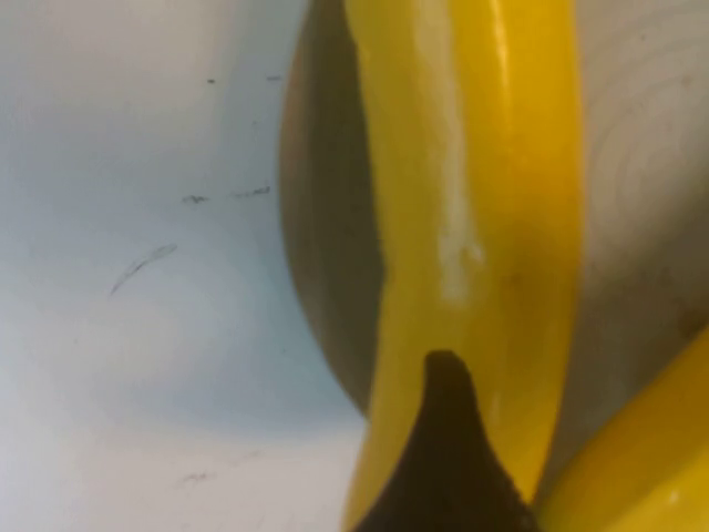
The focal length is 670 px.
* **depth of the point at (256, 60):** 6.5 in.
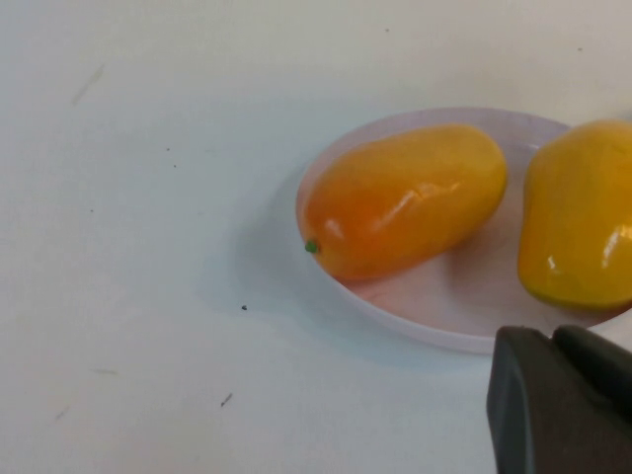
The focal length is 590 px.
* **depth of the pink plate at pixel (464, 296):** 11.2 in.
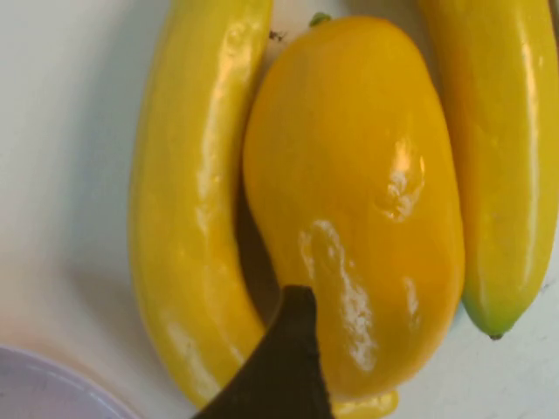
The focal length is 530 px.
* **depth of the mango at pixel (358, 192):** 5.6 in.
